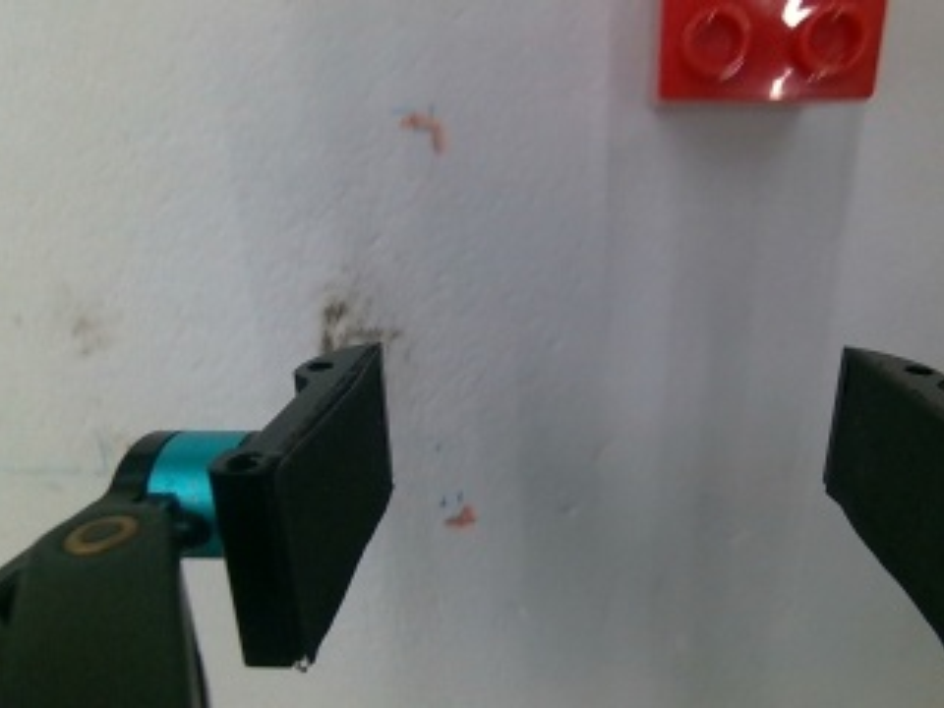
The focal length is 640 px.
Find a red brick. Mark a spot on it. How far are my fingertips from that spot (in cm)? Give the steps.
Where the fingertips would meet: pixel (600, 396), depth ≈ 11.4 cm
Red brick: pixel (771, 48), depth ≈ 9.2 cm
Forward = object depth − fingertip depth = 9.2 − 11.4 = -2.2 cm
Right of the fingertips ≈ 2.3 cm
Down from the fingertips ≈ -5.2 cm
Total distance = √(forward² + right² + down²) = √((-2.2)² + 2.3² + (-5.2)²) = 6.1 cm
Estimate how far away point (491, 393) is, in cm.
16.5
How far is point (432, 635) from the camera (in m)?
0.191
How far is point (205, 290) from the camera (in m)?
0.160
